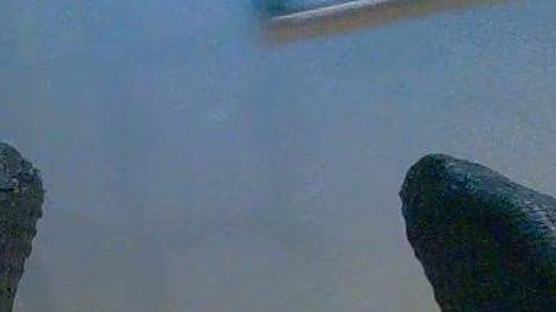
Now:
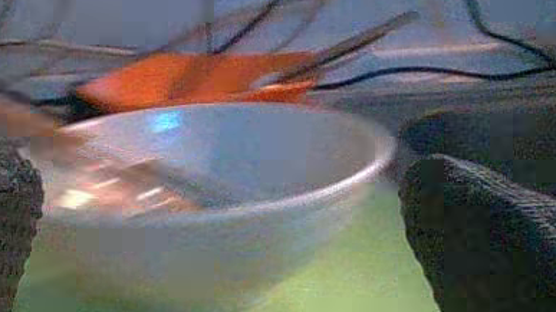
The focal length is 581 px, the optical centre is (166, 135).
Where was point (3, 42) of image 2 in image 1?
out of view
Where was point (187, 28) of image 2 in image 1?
out of view
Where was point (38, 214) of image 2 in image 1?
on the gripper
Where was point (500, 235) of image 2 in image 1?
on the gripper
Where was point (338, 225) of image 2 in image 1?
out of view
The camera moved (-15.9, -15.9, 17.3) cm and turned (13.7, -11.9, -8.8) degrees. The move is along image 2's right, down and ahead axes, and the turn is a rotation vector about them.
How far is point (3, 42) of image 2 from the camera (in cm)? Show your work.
Match in image 1: out of view, so can't triangulate
Depth ≈ 64.5 cm
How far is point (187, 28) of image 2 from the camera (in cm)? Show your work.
Match in image 1: out of view, so can't triangulate
Depth ≈ 61.7 cm
